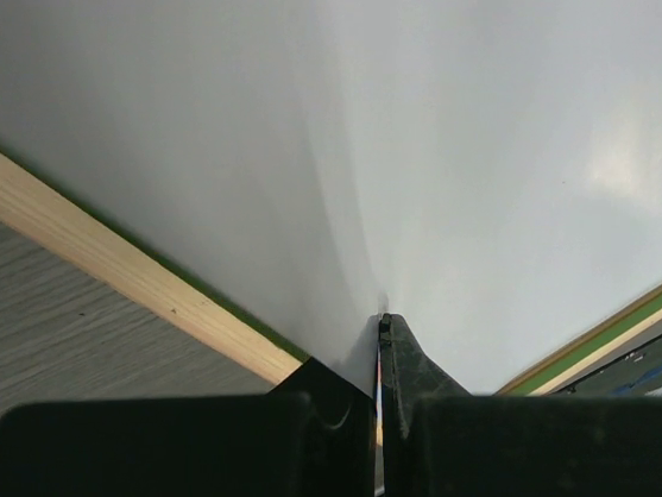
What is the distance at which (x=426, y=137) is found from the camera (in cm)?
17.3

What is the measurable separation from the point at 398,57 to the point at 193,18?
0.189ft

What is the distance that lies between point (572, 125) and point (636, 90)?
0.097 feet

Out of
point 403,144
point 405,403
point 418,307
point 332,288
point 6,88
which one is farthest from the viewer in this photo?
point 418,307

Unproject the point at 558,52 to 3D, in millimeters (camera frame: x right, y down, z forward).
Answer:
(77, -67, 167)

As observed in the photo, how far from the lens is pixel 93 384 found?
0.21 m

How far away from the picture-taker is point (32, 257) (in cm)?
16.4

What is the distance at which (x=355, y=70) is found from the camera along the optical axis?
15.0 cm

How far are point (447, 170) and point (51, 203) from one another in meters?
0.12

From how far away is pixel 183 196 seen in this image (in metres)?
0.16

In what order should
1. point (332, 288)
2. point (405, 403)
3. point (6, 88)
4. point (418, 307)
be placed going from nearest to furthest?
1. point (405, 403)
2. point (6, 88)
3. point (332, 288)
4. point (418, 307)

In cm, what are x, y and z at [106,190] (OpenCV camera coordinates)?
(-6.1, -1.6, 15.0)

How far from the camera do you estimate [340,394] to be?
0.08m

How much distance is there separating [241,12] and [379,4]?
3.7cm

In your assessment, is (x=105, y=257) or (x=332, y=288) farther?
(x=332, y=288)

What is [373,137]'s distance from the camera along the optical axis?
0.17 m

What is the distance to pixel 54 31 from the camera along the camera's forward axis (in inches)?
4.85

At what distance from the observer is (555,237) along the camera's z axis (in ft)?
0.77

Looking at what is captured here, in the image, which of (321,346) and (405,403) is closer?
(405,403)

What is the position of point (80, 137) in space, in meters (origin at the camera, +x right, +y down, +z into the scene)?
(-0.063, -0.028, 0.139)

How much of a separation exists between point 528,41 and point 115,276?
0.478 ft

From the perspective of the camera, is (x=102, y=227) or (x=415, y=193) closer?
(x=102, y=227)

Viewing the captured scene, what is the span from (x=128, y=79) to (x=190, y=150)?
24 mm
